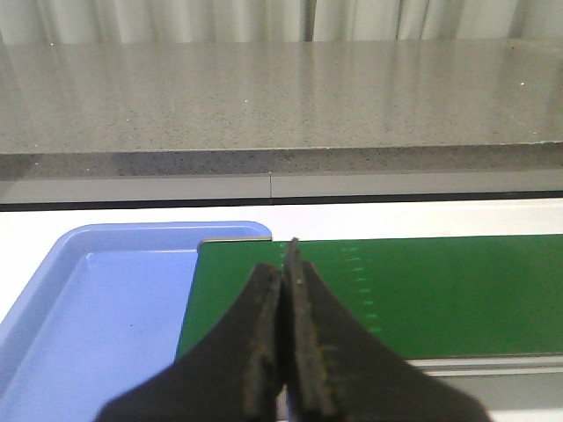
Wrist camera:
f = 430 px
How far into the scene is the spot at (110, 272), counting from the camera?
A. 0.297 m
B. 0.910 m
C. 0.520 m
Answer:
C
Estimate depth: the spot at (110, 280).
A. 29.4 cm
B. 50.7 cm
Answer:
B
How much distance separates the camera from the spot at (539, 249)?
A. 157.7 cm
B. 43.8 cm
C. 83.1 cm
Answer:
B
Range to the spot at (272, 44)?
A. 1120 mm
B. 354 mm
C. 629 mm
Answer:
A
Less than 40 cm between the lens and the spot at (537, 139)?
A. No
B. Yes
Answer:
A
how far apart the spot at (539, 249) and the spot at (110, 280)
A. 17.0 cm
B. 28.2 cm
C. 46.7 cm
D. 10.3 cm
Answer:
C
